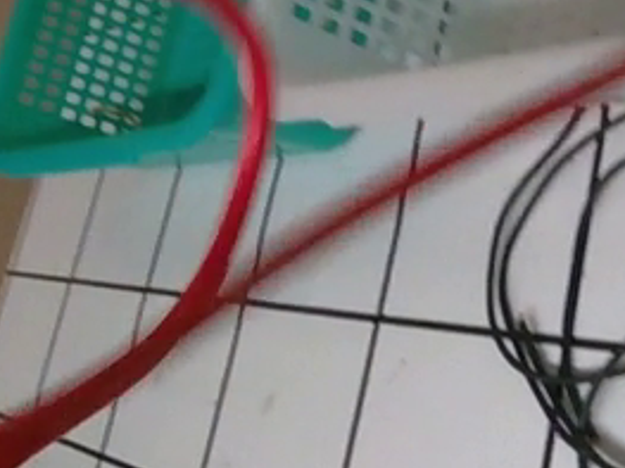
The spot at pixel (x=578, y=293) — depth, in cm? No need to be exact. 35 centimetres.
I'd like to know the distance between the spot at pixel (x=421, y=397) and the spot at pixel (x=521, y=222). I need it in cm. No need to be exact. 8 centimetres.
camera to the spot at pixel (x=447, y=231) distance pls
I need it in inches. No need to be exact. 16 inches.
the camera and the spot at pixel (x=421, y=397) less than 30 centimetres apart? No.
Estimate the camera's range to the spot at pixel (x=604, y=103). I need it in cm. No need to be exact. 37 centimetres.
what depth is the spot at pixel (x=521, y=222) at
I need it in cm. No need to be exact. 38 centimetres.
